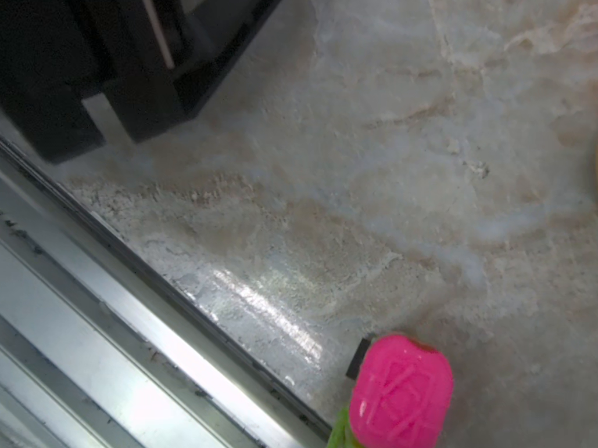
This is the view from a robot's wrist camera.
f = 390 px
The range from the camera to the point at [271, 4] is 11.7 cm.
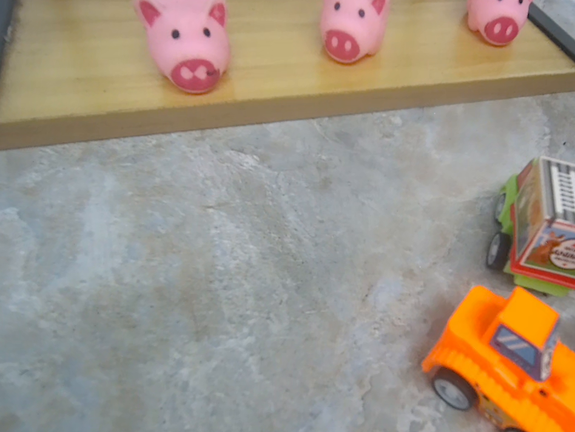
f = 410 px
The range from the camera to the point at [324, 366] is 11.9 cm.
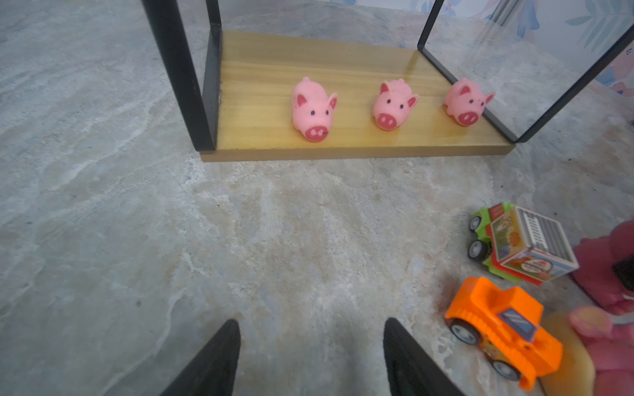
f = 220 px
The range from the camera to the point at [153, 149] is 16.2 cm.
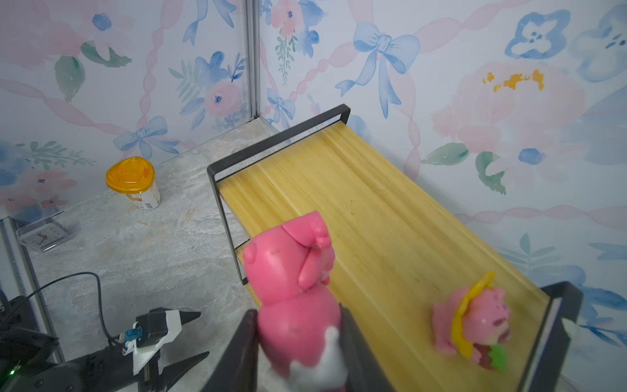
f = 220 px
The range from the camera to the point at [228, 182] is 23.8 cm.
